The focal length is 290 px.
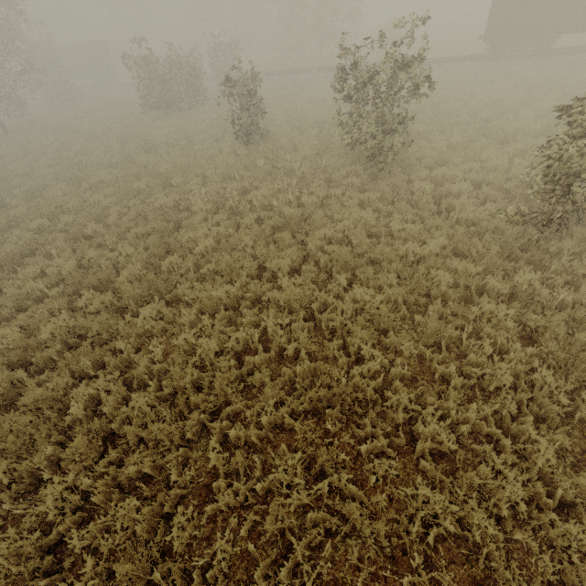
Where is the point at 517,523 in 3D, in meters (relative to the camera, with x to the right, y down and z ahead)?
(2.67, 2.73, 3.47)

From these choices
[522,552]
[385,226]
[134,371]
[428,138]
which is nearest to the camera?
[522,552]

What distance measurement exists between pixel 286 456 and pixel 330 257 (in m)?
4.50

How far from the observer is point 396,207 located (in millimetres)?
8352

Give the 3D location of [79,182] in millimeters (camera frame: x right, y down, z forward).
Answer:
(-9782, -5048, 13406)

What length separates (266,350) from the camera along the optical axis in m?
5.77

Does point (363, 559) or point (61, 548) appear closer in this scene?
point (363, 559)

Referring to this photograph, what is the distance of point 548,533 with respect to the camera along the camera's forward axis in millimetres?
3346

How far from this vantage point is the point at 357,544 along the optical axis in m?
3.53

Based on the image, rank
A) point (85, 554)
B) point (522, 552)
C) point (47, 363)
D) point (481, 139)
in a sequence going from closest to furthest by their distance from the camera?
point (522, 552) < point (85, 554) < point (47, 363) < point (481, 139)

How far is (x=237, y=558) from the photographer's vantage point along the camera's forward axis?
3578 mm

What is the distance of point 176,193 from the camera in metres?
10.7

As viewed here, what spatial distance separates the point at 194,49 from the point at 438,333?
3028 centimetres

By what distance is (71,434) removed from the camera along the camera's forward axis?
4965 mm

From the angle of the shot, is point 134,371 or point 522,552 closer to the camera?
point 522,552

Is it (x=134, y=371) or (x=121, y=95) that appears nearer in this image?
(x=134, y=371)

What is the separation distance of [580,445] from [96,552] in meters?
6.55

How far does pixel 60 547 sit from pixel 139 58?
85.1 ft

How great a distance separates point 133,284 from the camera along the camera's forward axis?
7074mm

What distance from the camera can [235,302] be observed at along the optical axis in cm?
661

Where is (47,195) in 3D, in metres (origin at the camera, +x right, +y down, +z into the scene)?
(-10.45, -4.14, 12.45)
